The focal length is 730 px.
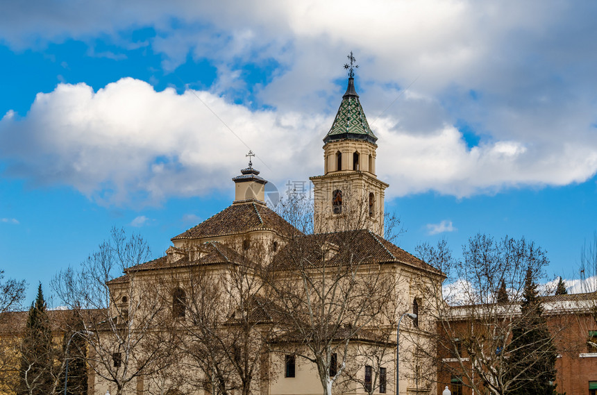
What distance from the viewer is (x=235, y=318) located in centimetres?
5247

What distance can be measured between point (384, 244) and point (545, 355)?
51.3ft

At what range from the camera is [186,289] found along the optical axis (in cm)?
4969

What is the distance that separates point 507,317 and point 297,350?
13.3m

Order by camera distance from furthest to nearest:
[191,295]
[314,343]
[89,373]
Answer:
[89,373] > [191,295] > [314,343]

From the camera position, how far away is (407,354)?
54438 millimetres

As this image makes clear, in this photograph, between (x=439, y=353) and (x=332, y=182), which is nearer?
(x=439, y=353)

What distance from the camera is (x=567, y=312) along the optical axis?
51.2 metres

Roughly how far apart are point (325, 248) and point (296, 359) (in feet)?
45.2

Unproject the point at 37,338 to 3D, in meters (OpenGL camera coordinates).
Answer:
(-20.42, -11.01, -57.38)

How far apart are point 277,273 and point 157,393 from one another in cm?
1378

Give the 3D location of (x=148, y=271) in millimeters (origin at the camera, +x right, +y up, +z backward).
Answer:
(-11897, -5880, -58125)

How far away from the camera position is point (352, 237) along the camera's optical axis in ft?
136

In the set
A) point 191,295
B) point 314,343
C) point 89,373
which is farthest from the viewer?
point 89,373

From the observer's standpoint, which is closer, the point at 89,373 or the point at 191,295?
the point at 191,295

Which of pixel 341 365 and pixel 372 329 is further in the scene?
pixel 372 329

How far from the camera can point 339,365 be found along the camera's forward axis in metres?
42.2

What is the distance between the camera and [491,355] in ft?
133

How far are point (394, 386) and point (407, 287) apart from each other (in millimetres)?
7874

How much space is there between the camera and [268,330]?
48.8m

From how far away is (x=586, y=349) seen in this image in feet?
176

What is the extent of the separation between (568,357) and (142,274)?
32977mm

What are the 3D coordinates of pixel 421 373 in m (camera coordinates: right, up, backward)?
(9.10, -13.02, -54.22)
